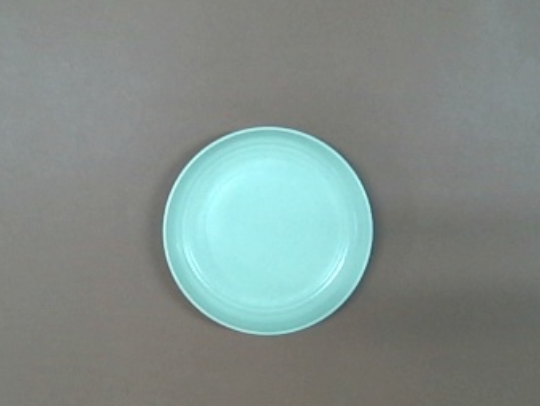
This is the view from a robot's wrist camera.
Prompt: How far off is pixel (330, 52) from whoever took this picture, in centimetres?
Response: Approx. 61.1 cm

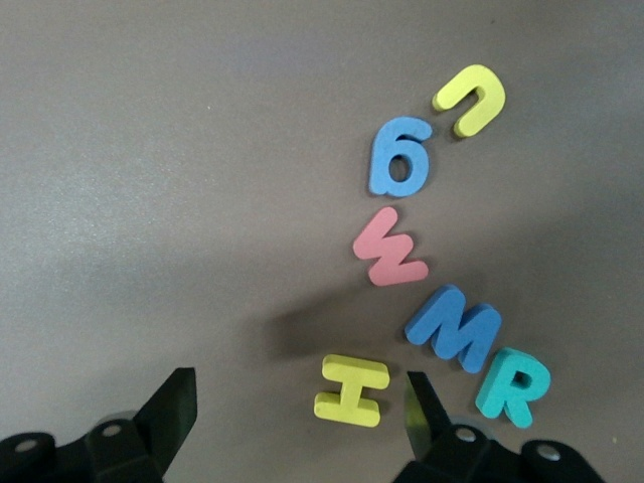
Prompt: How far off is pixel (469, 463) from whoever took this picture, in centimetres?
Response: Approx. 9.5 cm

